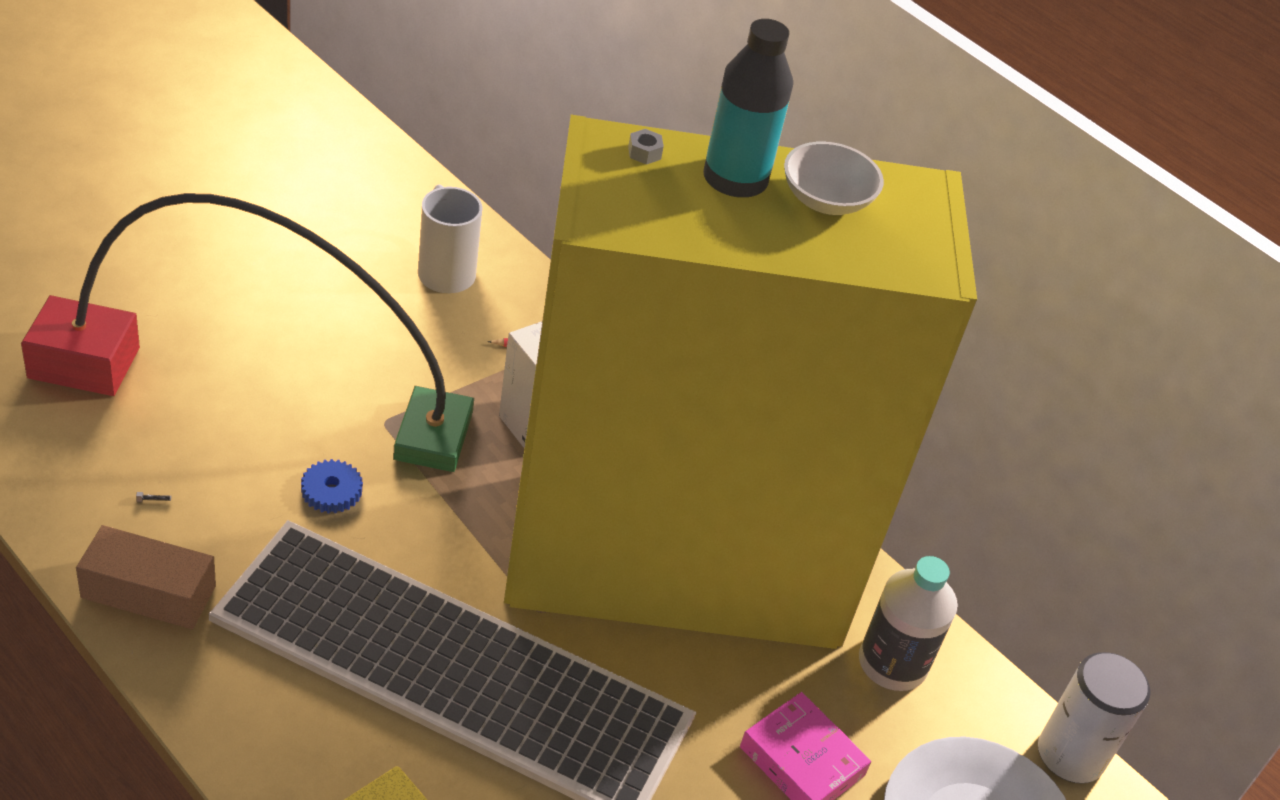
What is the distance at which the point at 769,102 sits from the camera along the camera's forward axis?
128.5 centimetres

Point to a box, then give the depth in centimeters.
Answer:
[805, 752], 151.1 centimeters

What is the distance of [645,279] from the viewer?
1.303 meters

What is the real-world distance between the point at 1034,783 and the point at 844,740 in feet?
0.586

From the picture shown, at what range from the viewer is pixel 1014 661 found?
218.9 centimetres

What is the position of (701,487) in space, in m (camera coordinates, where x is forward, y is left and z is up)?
(1.472, -0.054, -0.076)

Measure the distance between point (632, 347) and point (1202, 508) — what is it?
80.8 cm

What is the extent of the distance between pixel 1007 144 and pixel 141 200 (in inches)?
38.35

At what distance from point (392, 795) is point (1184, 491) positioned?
94.8cm

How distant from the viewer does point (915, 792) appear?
1.518 metres

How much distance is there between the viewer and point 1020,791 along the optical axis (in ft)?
5.036

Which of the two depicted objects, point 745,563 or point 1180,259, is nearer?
point 745,563

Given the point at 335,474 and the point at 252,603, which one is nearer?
the point at 252,603

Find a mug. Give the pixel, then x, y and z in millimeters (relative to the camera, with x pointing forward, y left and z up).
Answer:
[449,239], at (1839, 207, 175)

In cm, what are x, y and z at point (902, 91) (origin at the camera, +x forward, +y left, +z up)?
(191.9, -29.8, 35.0)

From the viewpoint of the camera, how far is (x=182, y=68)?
210.9 cm

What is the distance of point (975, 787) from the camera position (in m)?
1.538

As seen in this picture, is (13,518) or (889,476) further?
(13,518)

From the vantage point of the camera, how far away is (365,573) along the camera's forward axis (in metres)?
1.591
